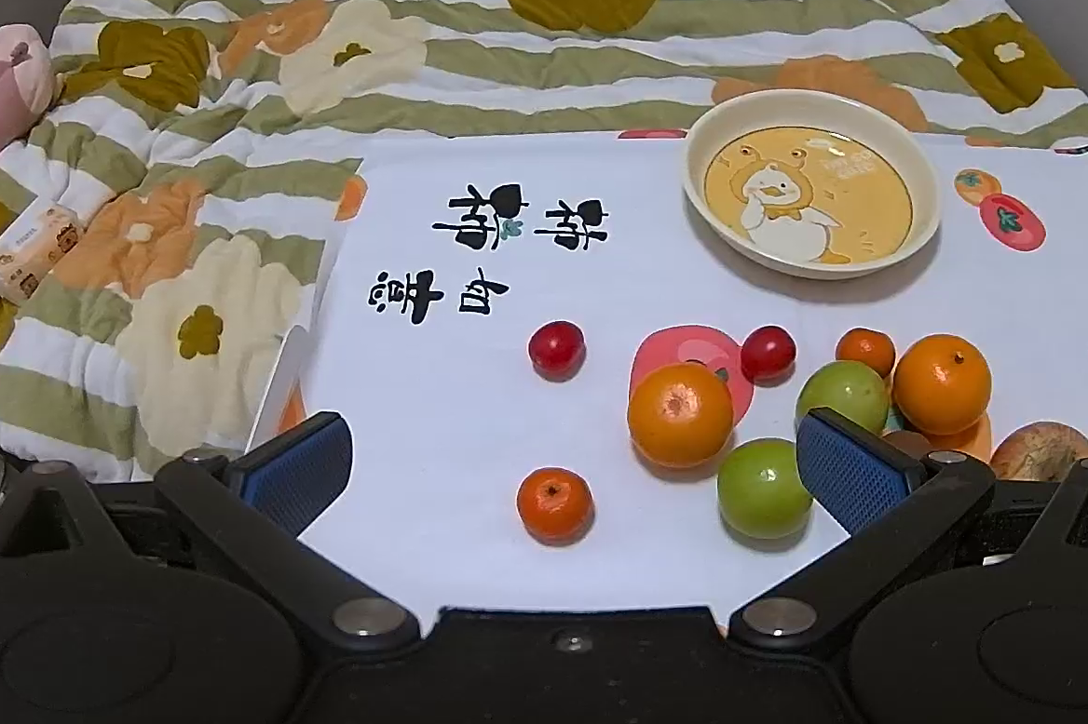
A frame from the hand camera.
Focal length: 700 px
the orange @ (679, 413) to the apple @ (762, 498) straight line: 6.4 centimetres
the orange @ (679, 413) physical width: 5.6 centimetres
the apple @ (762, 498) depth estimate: 31.9 centimetres
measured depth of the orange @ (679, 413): 35.5 centimetres
